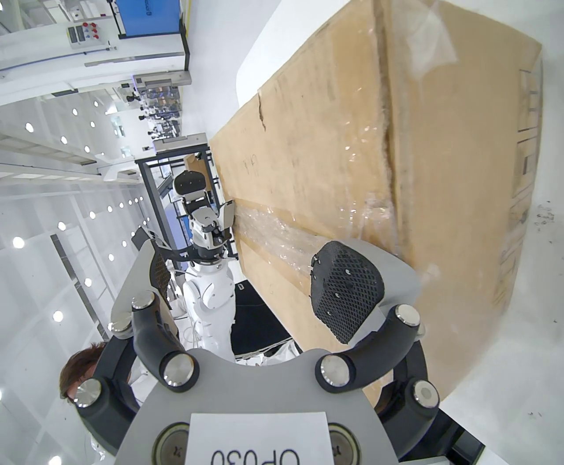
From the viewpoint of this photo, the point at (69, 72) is 302.4 cm away.
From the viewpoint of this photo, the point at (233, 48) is 204.2 cm away.
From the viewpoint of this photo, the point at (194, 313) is 45.7 cm away.
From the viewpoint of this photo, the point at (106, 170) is 510.2 cm away.
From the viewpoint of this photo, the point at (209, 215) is 37.4 cm away.
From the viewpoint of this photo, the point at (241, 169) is 24.0 cm away.
